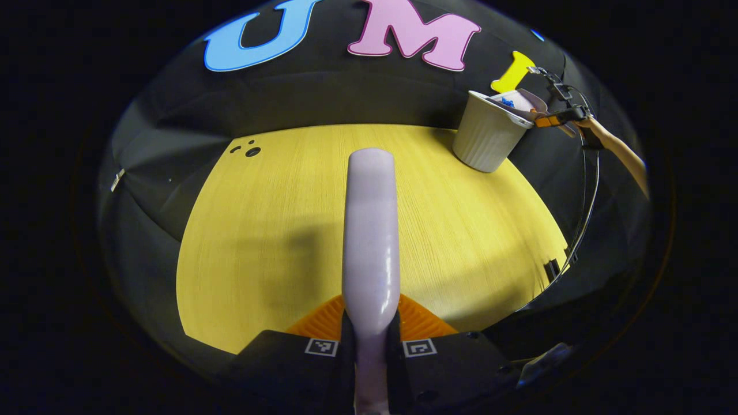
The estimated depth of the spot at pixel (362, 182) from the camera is 0.136 m.
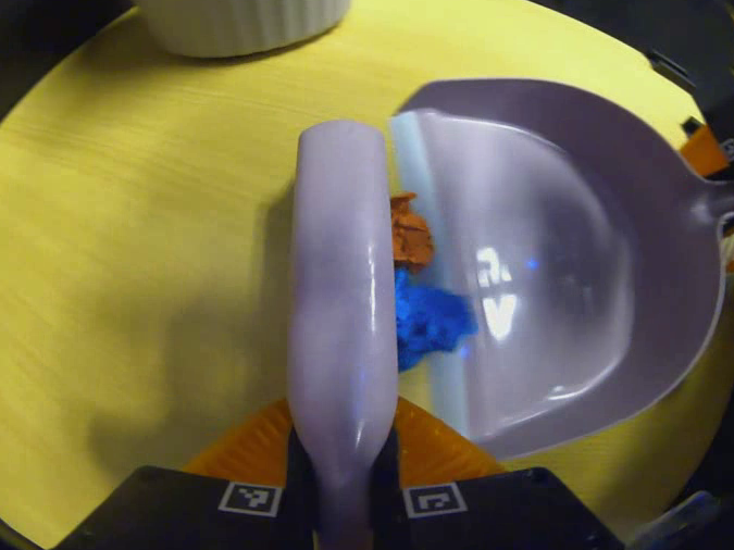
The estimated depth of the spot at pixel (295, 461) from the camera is 0.096 m.
